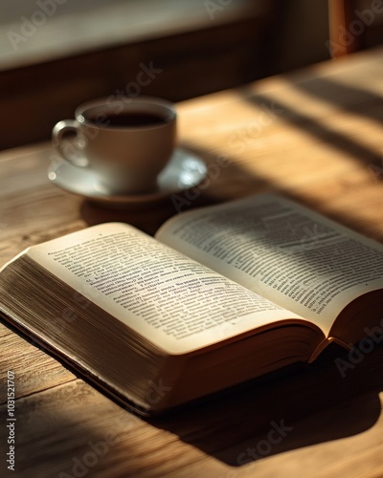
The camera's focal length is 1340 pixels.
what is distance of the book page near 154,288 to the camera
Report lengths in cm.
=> Relative to the camera, the book page near 154,288 sits at a depth of 97.1cm.
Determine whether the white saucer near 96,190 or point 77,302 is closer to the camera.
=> Of point 77,302 and the white saucer near 96,190, the one nearer the lens is point 77,302.
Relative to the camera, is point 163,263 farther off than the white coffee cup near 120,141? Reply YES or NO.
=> NO.
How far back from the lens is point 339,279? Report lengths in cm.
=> Point 339,279 appears at a camera distance of 99.5cm.
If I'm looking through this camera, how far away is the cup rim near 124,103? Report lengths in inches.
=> The distance from the camera to the cup rim near 124,103 is 47.8in.
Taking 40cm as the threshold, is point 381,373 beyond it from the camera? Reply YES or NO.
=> YES.
